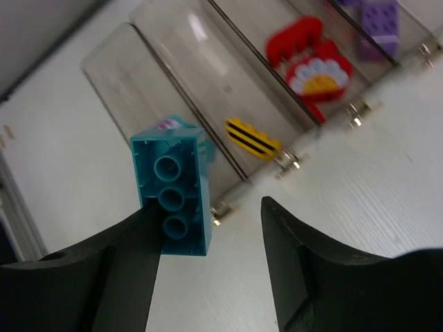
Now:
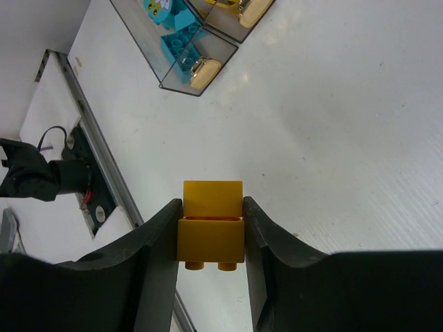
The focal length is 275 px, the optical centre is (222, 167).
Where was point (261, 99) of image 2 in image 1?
hidden
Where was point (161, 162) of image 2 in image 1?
hidden
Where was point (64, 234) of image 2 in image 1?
out of view
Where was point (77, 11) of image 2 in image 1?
[12, 63]
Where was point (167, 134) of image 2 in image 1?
hidden
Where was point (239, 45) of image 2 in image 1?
[256, 184]
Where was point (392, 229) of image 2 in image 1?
out of view
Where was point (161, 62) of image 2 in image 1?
hidden
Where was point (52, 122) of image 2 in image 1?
out of view
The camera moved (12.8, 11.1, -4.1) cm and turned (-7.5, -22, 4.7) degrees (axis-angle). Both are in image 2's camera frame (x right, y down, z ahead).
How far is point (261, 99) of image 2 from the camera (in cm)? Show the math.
Same point in image 1: hidden, so can't triangulate
Depth ≈ 29.4 cm
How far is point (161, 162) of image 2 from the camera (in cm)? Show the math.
Same point in image 1: hidden, so can't triangulate
Depth ≈ 39.5 cm
